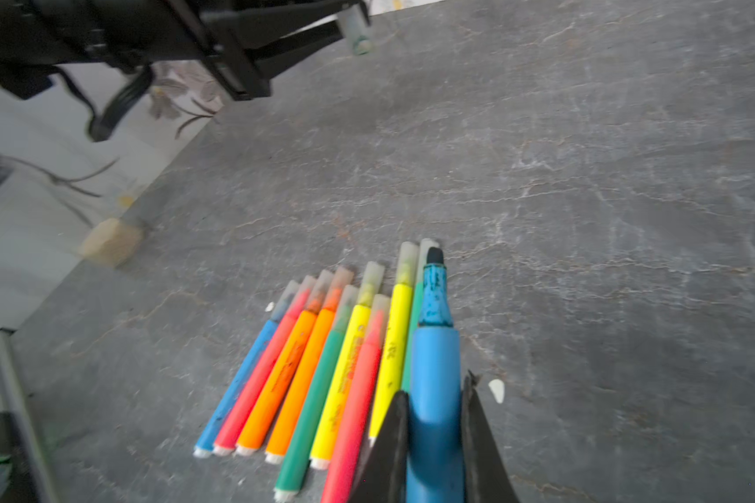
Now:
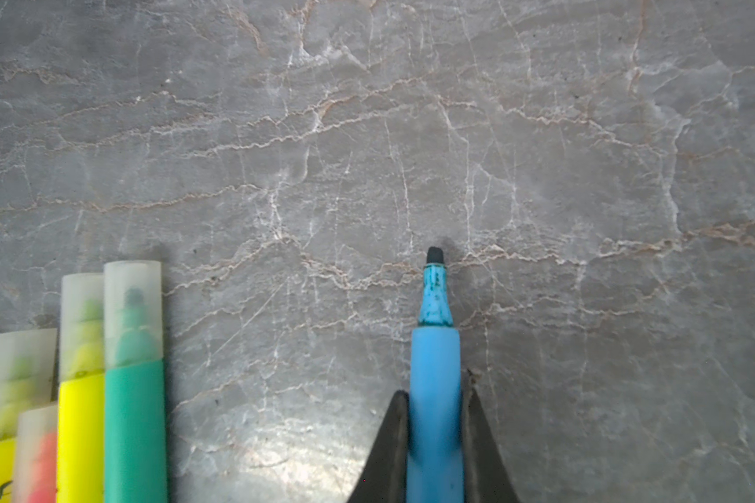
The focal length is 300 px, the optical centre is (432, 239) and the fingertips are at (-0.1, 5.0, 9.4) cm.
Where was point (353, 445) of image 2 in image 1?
[533, 347]
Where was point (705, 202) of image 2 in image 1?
out of view
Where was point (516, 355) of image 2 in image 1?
[641, 316]
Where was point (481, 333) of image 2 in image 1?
[617, 302]
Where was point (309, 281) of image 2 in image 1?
[514, 263]
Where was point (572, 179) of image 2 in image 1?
[680, 229]
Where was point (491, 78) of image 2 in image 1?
[628, 178]
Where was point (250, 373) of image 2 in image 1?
[477, 303]
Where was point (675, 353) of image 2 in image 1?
out of view
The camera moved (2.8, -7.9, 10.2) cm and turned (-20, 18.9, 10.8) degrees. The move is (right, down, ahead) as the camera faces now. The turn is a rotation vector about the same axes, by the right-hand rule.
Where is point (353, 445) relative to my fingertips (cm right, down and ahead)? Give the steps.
Same point in image 1: (533, 347)
Lens distortion: small
With the camera's turn undone = (533, 347) rotated by (20, -18.9, -10.8) degrees = (435, 225)
Parallax in y = 225 − 445 = -220 px
Pixels from centre = 225 − 239 = -14 px
Depth = (focal length × move down − pixels from centre × move ahead) ÷ parallax = (300 × (-7.9) − (-14) × 10.2) ÷ (-220) = (-2370 − (-142.8)) ÷ (-220) = -2227.2 ÷ (-220) = 10.1 cm
Right of the camera ≈ -2.7 cm
Down from the camera ≈ 6.5 cm
From the fingertips = (right, down, depth) − fingertips = (-2.7, 6.5, 10.1) − (-0.1, 5.0, 9.4) = (-2.6, 1.5, 0.7) cm
Would the fingertips close on that exact spot? maybe
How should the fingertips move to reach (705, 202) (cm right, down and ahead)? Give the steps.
Same point in image 1: out of view, so can't triangulate
Estimated depth ≈ 10.2 cm
Right of the camera = (x − centre x) × depth ÷ focal length = (705 − 432) × 10.2 ÷ 300 = 9.3 cm
Down from the camera = (y − centre y) × depth ÷ focal length = (202 − 239) × 10.2 ÷ 300 = -1.3 cm
From the fingertips = (right, down, depth) − fingertips = (9.3, -1.3, 10.2) − (-0.1, 5.0, 9.4) = (9.4, -6.3, 0.8) cm
Would the fingertips close on that exact spot? no
